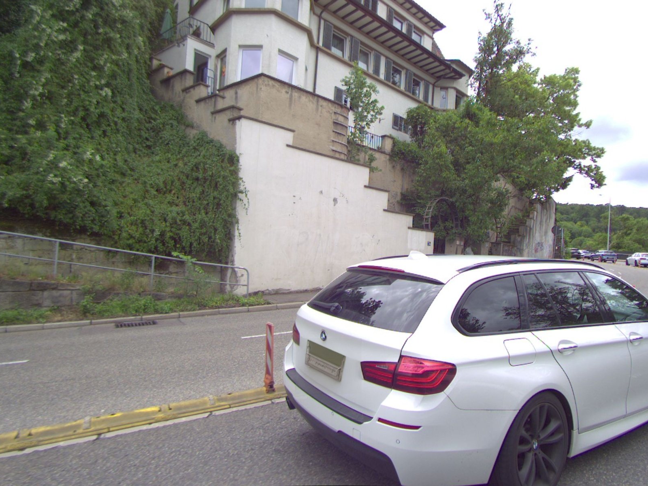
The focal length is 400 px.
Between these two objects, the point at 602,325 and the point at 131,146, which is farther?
the point at 131,146

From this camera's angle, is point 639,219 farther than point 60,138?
Yes

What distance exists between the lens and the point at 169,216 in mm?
11490

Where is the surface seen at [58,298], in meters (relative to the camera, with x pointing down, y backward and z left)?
(1.16, -8.91, 5.78)

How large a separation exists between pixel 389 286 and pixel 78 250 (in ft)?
34.9

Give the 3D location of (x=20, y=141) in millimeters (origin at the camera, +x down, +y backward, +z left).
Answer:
(-2358, -9931, 7339)

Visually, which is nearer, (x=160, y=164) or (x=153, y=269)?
(x=153, y=269)

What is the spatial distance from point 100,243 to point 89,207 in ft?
4.28

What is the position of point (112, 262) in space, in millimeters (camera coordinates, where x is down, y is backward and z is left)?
(508, -10806, 5621)

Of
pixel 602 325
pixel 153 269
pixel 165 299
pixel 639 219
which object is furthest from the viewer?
pixel 639 219

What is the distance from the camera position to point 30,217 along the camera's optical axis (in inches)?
399

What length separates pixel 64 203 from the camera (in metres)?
10.00

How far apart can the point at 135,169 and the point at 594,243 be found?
84.1m

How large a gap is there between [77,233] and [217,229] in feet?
11.2

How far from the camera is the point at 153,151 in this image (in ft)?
43.5

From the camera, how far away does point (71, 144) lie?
10885mm

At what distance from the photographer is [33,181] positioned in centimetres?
957

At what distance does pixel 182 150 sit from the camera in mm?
13142

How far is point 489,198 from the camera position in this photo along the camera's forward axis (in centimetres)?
1823

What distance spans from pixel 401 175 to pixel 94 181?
14.5 metres

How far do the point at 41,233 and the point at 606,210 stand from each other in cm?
8771

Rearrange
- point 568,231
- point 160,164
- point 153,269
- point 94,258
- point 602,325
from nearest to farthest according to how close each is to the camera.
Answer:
point 602,325 → point 94,258 → point 153,269 → point 160,164 → point 568,231

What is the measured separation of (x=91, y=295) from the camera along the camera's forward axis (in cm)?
922
